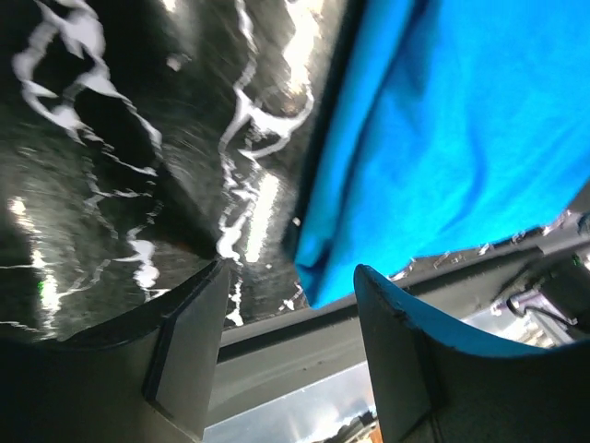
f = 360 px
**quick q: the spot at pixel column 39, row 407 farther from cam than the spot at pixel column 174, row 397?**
No

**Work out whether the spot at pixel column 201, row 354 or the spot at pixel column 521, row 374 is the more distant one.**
spot at pixel column 201, row 354

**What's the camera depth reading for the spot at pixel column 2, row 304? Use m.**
0.118

